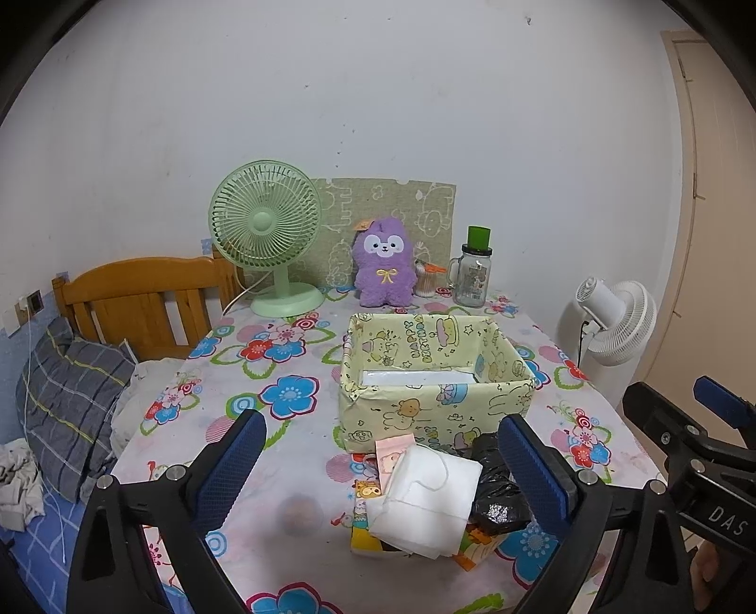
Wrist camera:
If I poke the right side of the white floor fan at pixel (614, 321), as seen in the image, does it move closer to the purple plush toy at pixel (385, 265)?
yes
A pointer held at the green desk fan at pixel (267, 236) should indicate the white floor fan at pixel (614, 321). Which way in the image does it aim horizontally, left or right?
right
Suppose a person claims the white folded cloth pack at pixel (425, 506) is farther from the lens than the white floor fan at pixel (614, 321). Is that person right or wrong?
wrong
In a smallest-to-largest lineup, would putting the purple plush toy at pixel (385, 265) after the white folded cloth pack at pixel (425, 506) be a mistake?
no
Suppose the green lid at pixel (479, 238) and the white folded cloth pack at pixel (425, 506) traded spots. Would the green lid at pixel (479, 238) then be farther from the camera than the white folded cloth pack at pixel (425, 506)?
no
